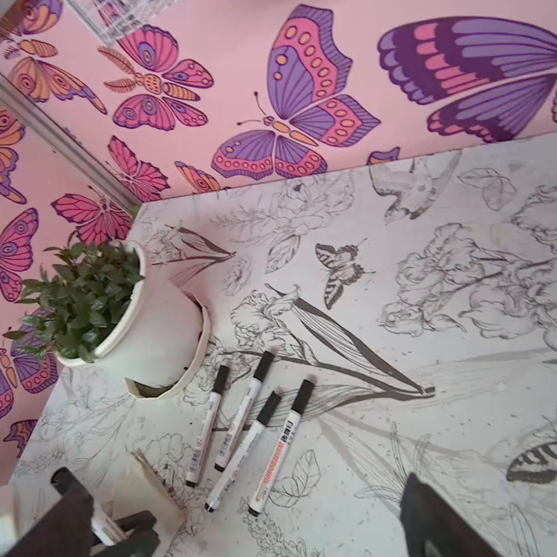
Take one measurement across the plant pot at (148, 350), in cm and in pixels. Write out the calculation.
Physical span ~ 13.6 cm
Edges: (136, 380), (165, 274)
Span in pixels = sqrt((165 - 136)**2 + (380 - 274)**2) = 110 px
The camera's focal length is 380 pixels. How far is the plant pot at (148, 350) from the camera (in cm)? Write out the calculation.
Distance from the camera = focal length * physical span / span in pixels = 380 * 13.6 / 110 = 47.0 cm
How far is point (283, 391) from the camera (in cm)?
43.9
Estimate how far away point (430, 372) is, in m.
0.359
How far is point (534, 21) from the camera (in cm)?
33.6
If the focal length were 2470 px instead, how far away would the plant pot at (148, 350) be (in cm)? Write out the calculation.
Distance from the camera = focal length * physical span / span in pixels = 2470 * 13.6 / 110 = 305.4 cm
